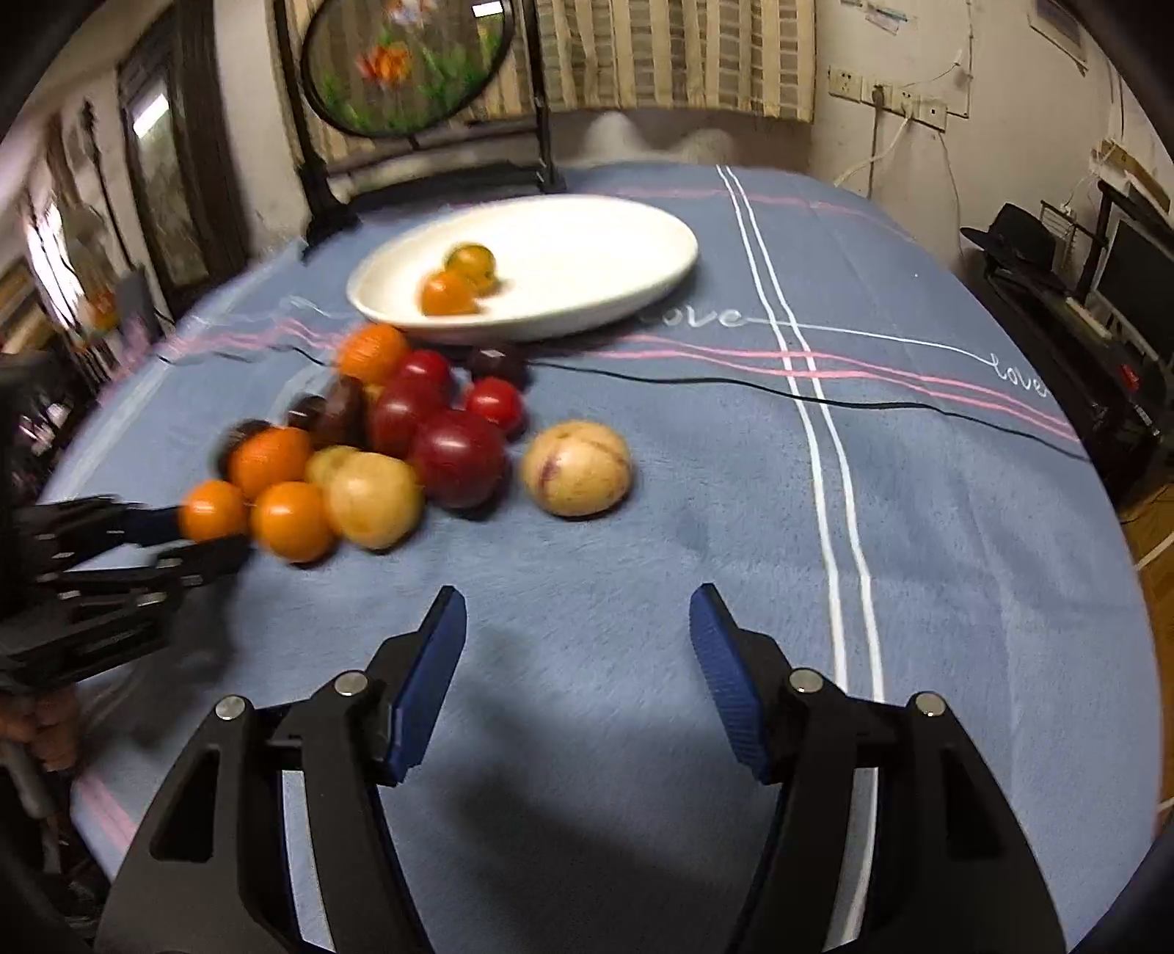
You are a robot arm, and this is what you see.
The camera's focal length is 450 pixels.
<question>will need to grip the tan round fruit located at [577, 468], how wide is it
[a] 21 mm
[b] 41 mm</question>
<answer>b</answer>
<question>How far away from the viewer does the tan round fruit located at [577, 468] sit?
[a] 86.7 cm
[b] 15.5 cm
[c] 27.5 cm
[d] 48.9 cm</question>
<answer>b</answer>
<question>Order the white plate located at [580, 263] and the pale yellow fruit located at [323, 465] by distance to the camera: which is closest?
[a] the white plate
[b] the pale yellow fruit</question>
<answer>b</answer>
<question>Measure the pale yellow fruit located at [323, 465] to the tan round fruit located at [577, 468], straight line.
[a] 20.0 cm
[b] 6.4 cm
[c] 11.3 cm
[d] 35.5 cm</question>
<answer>c</answer>
